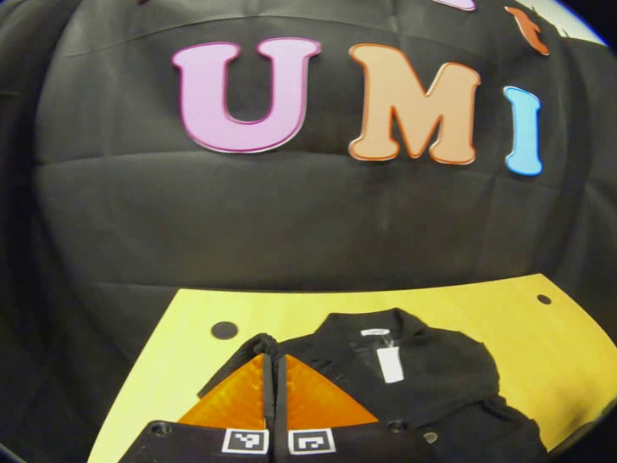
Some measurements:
Determine whether the point at [458, 192] is located at a distance greater than 35 centimeters from the camera. Reply YES or NO.
Answer: YES
Estimate the distance that separates the black garment located at [414, 375] and the point at [288, 345]. Report lengths in centimeters. Round it.
Answer: 21
i need the depth for the black garment located at [414, 375]
Report lengths in centimeters. Round it.
Answer: 32
What's the camera's distance to the point at [386, 162]? Report lengths in centimeters. Round it.
Answer: 54
Pick the nearer of the point at [294, 410] and the point at [410, 332].
Answer: point at [294, 410]
The point at [288, 345] is it farther from camera than the point at [281, 266]? Reply YES or NO.
Answer: NO
